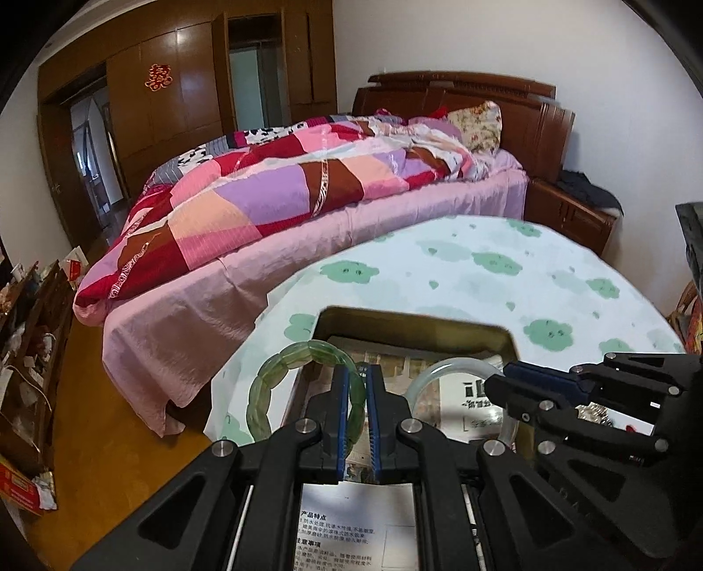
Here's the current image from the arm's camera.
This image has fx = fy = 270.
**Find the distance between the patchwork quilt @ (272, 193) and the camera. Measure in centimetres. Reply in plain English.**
In camera coordinates, the patchwork quilt @ (272, 193) has a depth of 67.3cm.

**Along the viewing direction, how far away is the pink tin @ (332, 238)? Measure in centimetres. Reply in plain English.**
I can't tell, because I don't see any pink tin.

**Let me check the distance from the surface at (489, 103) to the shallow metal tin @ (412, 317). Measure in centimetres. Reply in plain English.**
The distance separating the surface at (489, 103) and the shallow metal tin @ (412, 317) is roughly 170.5cm.

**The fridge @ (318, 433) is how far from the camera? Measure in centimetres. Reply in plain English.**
I can't answer that: there isn't a fridge in the photo.

